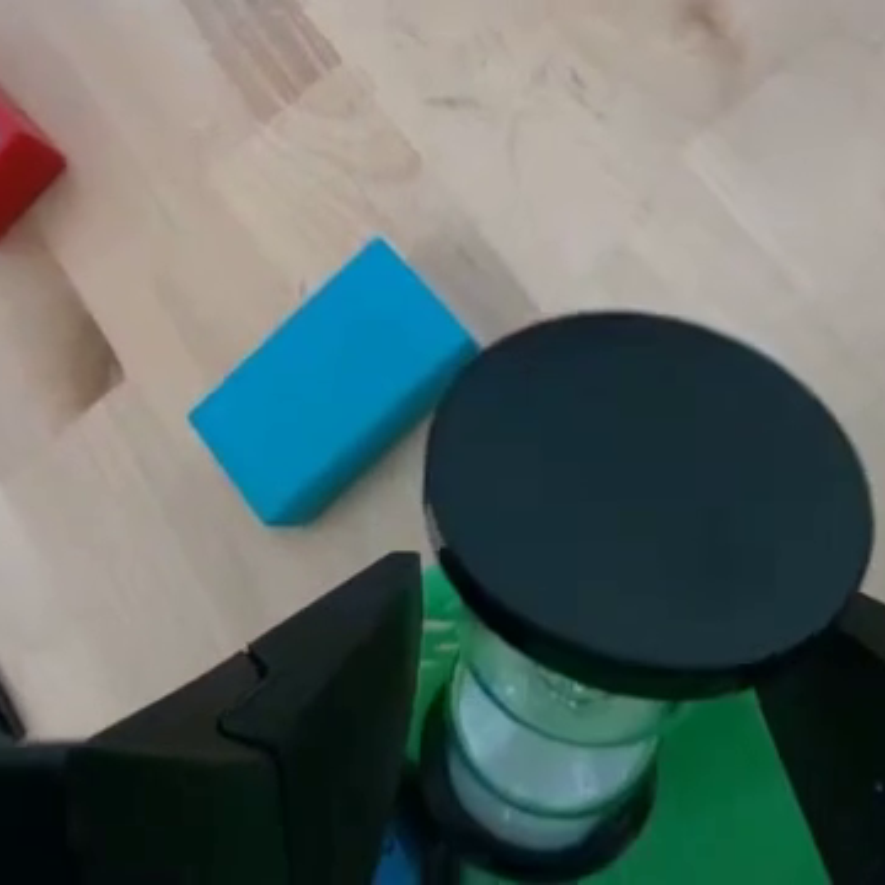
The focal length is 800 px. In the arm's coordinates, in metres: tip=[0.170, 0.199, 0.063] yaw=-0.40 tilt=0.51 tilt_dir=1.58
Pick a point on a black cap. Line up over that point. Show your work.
Black cap: pixel (650, 492)
Spot straight below the gripper: (578, 580)
Gap right in the picture ~ 0.011 m
Gap up in the picture ~ 0.010 m
Picture right, in the arm's axes = (cos(yaw), sin(yaw)) = (cos(-0.40), sin(-0.40)) = (0.921, -0.389)
Picture up, in the arm's axes = (-sin(yaw), cos(yaw)) = (0.389, 0.921)
Move = gap right * picture right + gap up * picture up = 0.011 * (0.921, -0.389) + 0.010 * (0.389, 0.921) = (0.014, 0.005) m
Target = tip + move = (0.170, 0.199) + (0.014, 0.005) = (0.184, 0.204) m
Length of the move = sqrt(0.014**2 + 0.005**2) = 0.015 m
Lined up already (within 0.02 m)? 0.015 < 0.02, so yes
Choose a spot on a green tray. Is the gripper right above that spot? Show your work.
Green tray: pixel (726, 834)
Spot straight below the gripper: (578, 580)
Gap right in the picture ~ 0.022 m
Gap up in the picture ~ -0.058 m
Picture right, in the arm's axes = (cos(yaw), sin(yaw)) = (cos(-0.40), sin(-0.40)) = (0.921, -0.389)
Picture up, in the arm's axes = (-sin(yaw), cos(yaw)) = (0.389, 0.921)
Move = gap right * picture right + gap up * picture up = 0.022 * (0.921, -0.389) + (-0.058) * (0.389, 0.921) = (-0.002, -0.062) m
Target = tip + move = (0.170, 0.199) + (-0.002, -0.062) = (0.168, 0.137) m
Length of the move = sqrt((-0.002)**2 + (-0.062)**2) = 0.062 m
Lined up (within 0.02 m)? 0.062 >= 0.02, so no
